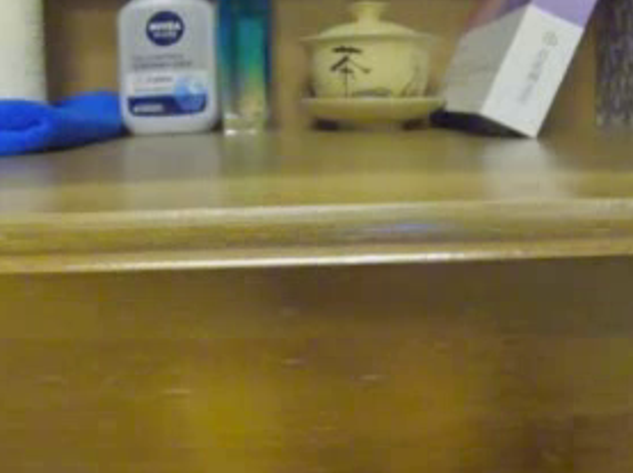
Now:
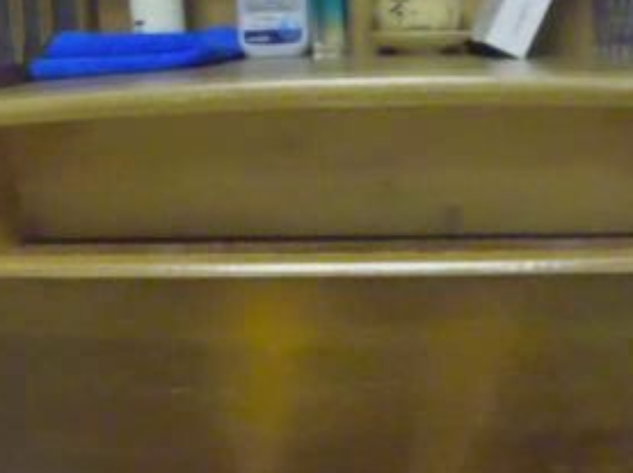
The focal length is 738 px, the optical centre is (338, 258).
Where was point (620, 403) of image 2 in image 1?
moved
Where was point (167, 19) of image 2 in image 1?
[21, 80]
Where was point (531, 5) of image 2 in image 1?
[546, 58]
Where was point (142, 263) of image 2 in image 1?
moved
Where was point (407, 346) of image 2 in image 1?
moved
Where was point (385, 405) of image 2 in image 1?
moved
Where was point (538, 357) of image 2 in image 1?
moved
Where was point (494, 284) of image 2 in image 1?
moved
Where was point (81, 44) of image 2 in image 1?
out of view
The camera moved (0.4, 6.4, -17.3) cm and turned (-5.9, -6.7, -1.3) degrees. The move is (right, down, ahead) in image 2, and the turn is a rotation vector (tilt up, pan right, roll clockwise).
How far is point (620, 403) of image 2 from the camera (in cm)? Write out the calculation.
Match in image 1: it moved, so can't triangulate
Estimated depth ≈ 13.3 cm
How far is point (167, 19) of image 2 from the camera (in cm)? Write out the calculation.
Match in image 1: (21, 80)
Lens distortion: too large to triangulate
Estimated depth ≈ 56.2 cm
